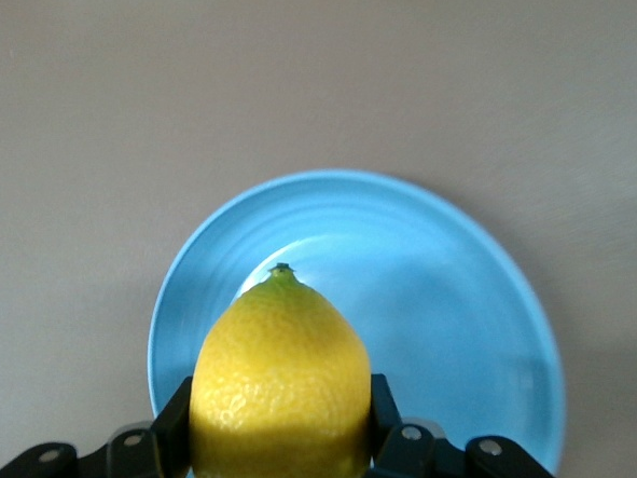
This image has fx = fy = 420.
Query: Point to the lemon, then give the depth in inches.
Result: (280, 378), 4 inches
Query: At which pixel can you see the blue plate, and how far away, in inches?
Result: (451, 301), 7 inches
